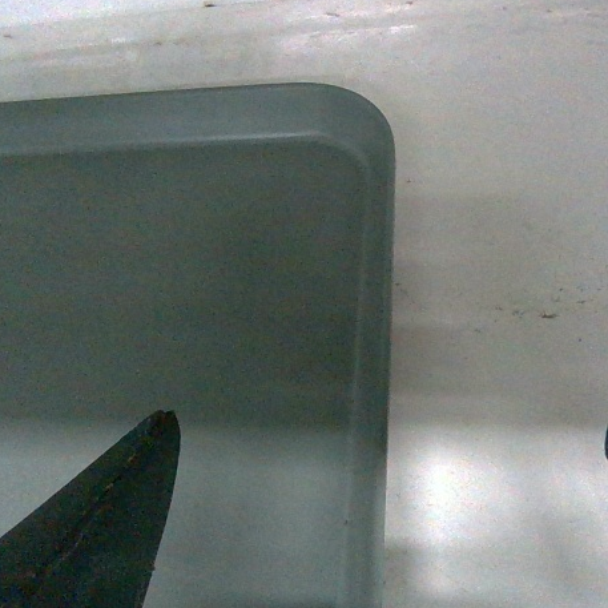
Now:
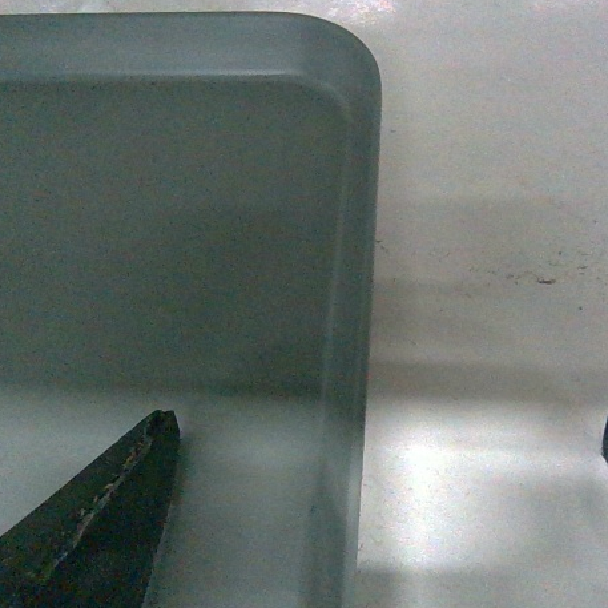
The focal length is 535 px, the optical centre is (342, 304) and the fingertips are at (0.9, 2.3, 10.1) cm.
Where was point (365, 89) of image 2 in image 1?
[380, 146]
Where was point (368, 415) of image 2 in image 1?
[390, 438]
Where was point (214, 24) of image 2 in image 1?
[245, 96]
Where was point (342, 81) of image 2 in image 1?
[359, 139]
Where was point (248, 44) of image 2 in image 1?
[275, 110]
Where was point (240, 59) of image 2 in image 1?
[268, 123]
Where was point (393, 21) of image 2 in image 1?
[405, 78]
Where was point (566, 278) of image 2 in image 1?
[566, 312]
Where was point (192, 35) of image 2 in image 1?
[228, 106]
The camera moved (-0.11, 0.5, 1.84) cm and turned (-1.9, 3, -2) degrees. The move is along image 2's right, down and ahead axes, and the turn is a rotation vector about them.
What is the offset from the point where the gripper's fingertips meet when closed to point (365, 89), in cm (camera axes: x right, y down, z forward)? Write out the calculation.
In image 1: (380, 146)
Lens distortion: small
Without the rotation = (380, 146) rotated by (1.9, -3, 2) degrees = (358, 128)
Parallax in y = 128 − 89 = 39 px
Pixels from centre = 128 − 304 = -176 px
Depth = (focal length × move down − pixels from centre × move ahead) / parallax = (535 × 0.5 − (-176) × 1.84) / 39 = (267.5 − (-323.84)) / 39 = 591.34 / 39 = 15.2 cm
Right of the camera = (x − centre x) × depth / focal length = (365 − 342) × 15.2 / 535 = 0.7 cm
Down from the camera = (y − centre y) × depth / focal length = (89 − 304) × 15.2 / 535 = -6.1 cm
Offset = (right, down, depth) − fingertips = (0.7, -6.1, 15.2) − (0.9, 2.3, 10.1) = (-0.2, -8.4, 5.1) cm
Between the fingers? no
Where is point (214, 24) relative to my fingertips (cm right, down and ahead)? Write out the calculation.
In image 1: (245, 96)
Lens distortion: small
Without the rotation = (245, 96) rotated by (1.9, -3, 2) degrees = (222, 69)
Parallax in y = 69 − 24 = 45 px
Pixels from centre = 69 − 304 = -235 px
Depth = (focal length × move down − pixels from centre × move ahead) / parallax = (535 × 0.5 − (-235) × 1.84) / 45 = (267.5 − (-432.4)) / 45 = 699.9 / 45 = 15.6 cm
Right of the camera = (x − centre x) × depth / focal length = (214 − 342) × 15.6 / 535 = -3.7 cm
Down from the camera = (y − centre y) × depth / focal length = (24 − 304) × 15.6 / 535 = -8.2 cm
Offset = (right, down, depth) − fingertips = (-3.7, -8.2, 15.6) − (0.9, 2.3, 10.1) = (-4.6, -10.5, 5.5) cm
Between the fingers? no
